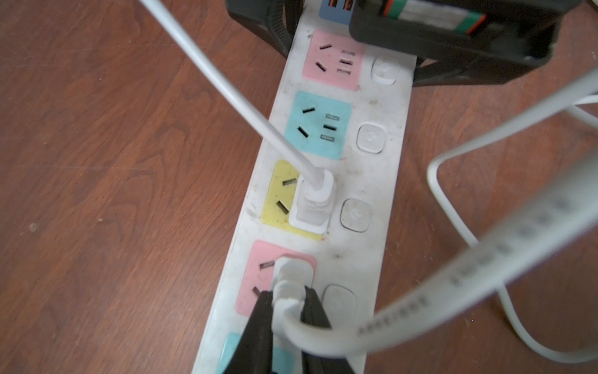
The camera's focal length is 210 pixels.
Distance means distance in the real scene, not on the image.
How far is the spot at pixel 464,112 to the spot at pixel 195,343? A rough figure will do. 23 centimeters
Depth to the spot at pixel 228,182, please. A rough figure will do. 14 centimeters
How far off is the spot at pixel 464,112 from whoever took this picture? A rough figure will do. 15 centimeters
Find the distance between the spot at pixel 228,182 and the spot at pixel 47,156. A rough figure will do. 13 centimeters
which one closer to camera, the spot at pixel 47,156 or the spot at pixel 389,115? the spot at pixel 389,115
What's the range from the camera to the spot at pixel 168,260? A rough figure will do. 13 centimeters
